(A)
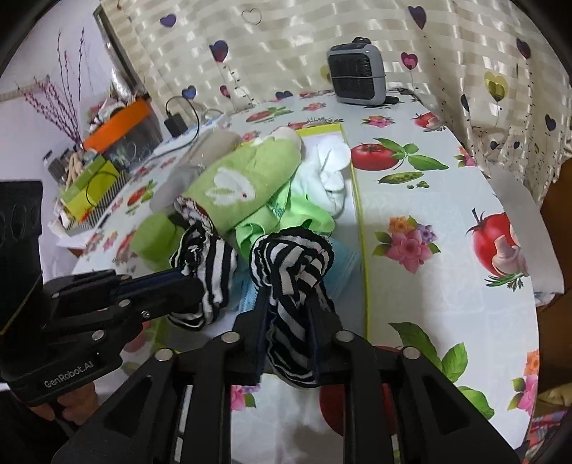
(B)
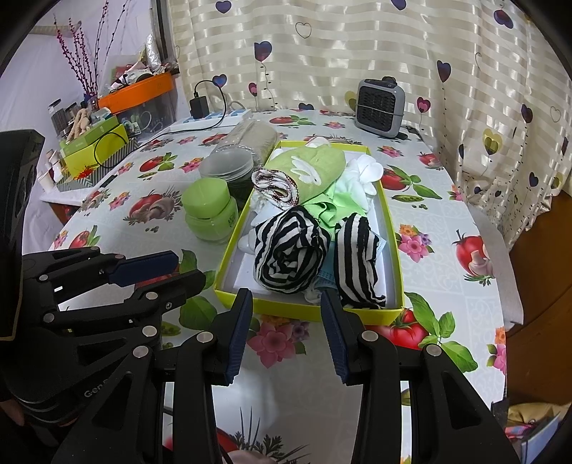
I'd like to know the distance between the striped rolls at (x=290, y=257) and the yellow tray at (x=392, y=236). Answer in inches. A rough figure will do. approx. 4 in
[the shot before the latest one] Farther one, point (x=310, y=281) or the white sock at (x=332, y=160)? the white sock at (x=332, y=160)
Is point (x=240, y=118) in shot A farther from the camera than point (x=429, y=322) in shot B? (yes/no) yes
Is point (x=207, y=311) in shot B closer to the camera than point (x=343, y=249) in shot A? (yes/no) no
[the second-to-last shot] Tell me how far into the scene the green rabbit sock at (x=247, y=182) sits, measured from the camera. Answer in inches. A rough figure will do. approx. 6 in
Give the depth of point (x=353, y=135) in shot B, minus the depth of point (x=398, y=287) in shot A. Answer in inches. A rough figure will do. 12 in
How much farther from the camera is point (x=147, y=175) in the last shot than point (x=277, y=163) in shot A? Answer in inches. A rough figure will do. 8 in
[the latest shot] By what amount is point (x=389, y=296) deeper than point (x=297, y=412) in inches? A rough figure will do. approx. 2 in
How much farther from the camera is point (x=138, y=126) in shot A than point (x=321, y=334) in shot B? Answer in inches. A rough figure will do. 16 in
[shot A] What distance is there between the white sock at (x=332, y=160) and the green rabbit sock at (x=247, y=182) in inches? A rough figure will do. approx. 3 in
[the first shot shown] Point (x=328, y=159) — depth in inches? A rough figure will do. approx. 7 in
